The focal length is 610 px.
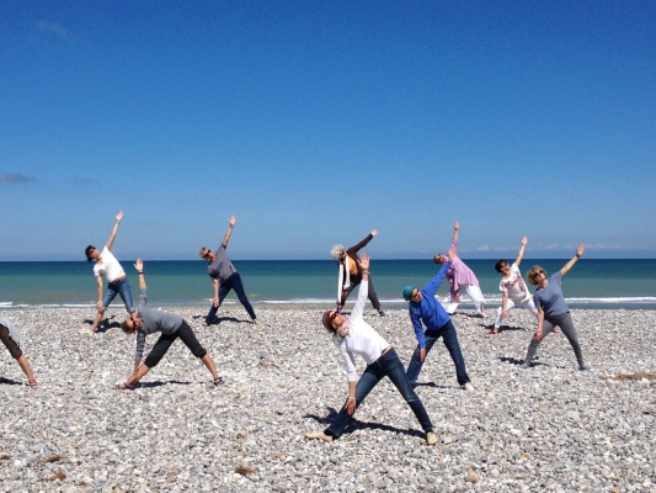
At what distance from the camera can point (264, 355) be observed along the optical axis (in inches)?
551

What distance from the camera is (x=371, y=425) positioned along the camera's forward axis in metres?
8.18

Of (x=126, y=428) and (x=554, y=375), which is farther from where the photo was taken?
(x=554, y=375)

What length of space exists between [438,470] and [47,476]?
4.24m

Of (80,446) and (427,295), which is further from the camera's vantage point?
(427,295)

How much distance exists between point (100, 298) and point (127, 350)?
1.68 metres

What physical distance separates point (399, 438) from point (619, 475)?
2.47 metres

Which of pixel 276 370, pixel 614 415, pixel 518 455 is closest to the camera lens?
pixel 518 455

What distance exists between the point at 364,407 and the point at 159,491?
11.6 ft

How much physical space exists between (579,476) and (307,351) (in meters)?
8.42

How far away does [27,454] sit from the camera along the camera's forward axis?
711 cm

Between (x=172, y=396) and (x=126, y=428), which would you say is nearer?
(x=126, y=428)

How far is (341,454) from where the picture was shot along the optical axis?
283 inches

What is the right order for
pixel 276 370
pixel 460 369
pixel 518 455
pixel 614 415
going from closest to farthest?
1. pixel 518 455
2. pixel 614 415
3. pixel 460 369
4. pixel 276 370

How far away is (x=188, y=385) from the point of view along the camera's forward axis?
1064cm

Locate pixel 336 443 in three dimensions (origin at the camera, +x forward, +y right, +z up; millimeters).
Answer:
(7554, 104, -2420)

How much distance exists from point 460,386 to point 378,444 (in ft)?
10.6

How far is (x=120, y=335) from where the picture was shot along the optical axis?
15680 mm

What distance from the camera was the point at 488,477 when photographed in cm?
654

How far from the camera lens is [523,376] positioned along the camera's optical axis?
11.0 meters

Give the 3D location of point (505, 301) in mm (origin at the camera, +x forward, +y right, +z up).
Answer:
(16092, 4621, -1434)

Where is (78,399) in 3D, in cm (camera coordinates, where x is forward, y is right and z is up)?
(948, -390, -239)

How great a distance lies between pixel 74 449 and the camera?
7.32 m
